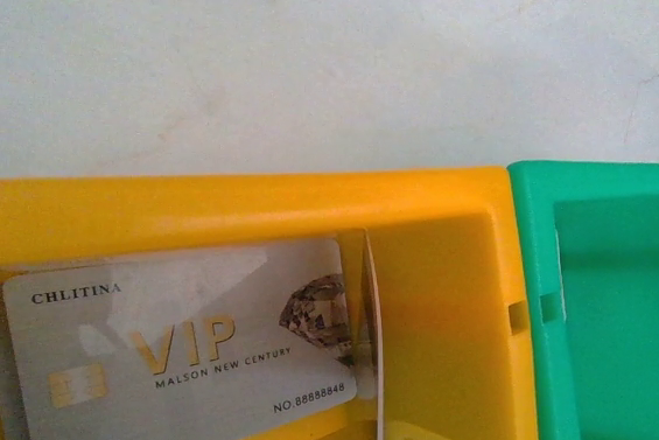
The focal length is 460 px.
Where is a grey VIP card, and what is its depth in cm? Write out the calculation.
Pixel: (154, 363)
Endpoints: (22, 391), (348, 336)
Apparent size = sqrt((348 - 22)^2 + (391 - 336)^2) = 331 px
True size: about 8.6 cm
Distance = focal length * true size / apparent size = 460 * 8.6 / 331 = 12.0 cm
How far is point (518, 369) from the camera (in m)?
0.106
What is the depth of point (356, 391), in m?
0.153
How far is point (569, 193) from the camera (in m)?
0.117
